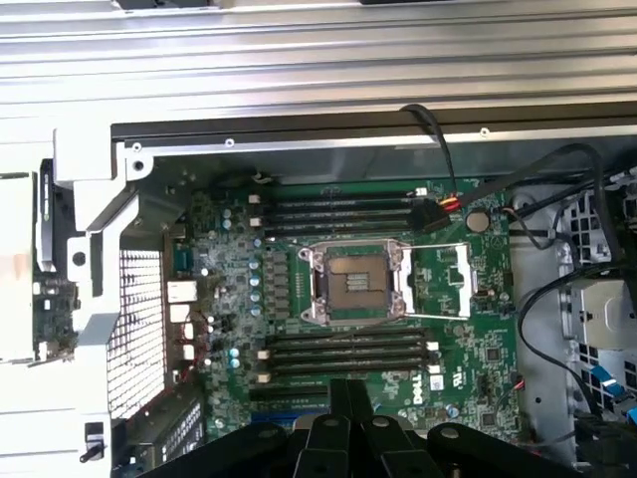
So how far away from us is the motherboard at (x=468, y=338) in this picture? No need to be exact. 356 mm
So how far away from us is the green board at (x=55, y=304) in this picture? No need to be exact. 308 mm
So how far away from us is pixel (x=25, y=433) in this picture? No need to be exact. 371 mm
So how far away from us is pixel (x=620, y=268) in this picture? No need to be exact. 281 mm
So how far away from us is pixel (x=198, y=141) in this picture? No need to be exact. 211 mm
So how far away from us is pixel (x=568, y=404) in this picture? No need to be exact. 363 mm
